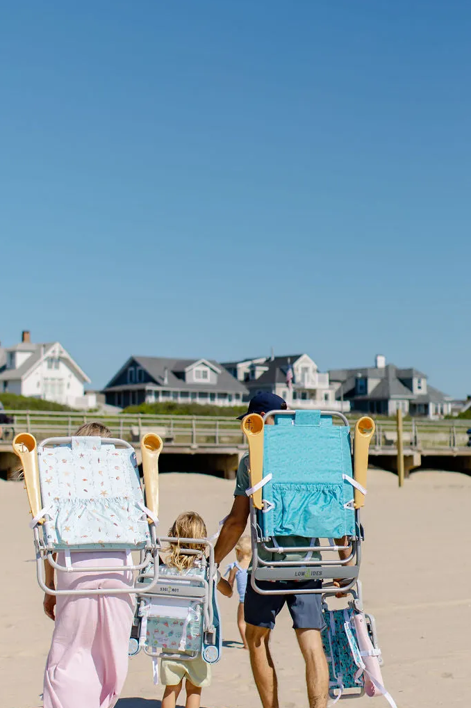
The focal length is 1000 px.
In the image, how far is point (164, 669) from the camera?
16.7 ft

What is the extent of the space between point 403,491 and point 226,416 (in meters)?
26.4

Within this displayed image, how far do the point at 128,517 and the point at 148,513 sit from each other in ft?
0.32

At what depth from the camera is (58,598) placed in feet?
15.9

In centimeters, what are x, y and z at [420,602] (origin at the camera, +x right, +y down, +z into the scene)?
(181, 243, 987)

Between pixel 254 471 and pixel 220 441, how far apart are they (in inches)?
1006

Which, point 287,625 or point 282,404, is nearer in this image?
point 282,404

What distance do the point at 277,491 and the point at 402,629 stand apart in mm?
4250

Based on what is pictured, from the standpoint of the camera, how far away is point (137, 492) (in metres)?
4.94

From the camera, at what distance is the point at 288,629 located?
29.0 ft

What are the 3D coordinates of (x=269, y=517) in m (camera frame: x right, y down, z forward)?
(0.16, 0.77, 4.75)

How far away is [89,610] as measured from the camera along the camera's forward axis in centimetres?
476

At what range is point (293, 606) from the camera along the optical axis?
501 centimetres

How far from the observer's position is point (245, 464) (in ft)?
16.7

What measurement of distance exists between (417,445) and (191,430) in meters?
7.12

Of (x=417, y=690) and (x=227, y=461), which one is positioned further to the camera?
(x=227, y=461)

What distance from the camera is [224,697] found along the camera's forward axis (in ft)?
20.7

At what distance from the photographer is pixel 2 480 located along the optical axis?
23.1m

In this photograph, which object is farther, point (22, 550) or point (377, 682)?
point (22, 550)

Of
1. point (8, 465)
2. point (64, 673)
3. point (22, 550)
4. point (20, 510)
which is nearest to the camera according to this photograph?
point (64, 673)

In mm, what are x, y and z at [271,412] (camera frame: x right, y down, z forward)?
(177, 291, 4954)

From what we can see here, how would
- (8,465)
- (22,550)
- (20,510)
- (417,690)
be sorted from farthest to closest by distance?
(8,465) → (20,510) → (22,550) → (417,690)

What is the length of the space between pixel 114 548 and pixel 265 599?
33.2 inches
